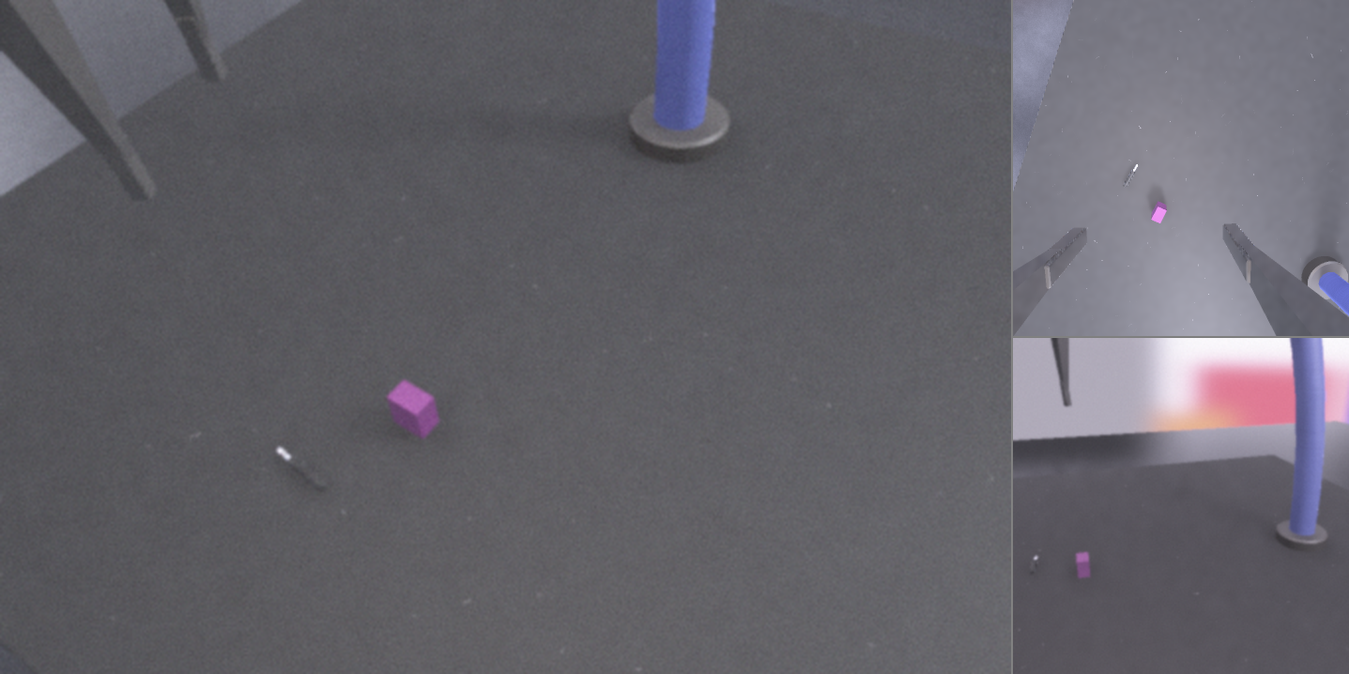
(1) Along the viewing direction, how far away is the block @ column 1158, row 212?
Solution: 33.2 cm
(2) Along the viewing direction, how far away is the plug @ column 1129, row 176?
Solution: 33.4 cm
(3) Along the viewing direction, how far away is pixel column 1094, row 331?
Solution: 39.2 cm
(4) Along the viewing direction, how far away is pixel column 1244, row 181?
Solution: 37.0 cm
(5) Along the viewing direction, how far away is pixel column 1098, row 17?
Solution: 28.8 cm
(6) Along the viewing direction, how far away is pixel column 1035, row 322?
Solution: 37.2 cm
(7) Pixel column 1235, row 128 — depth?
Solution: 34.9 cm
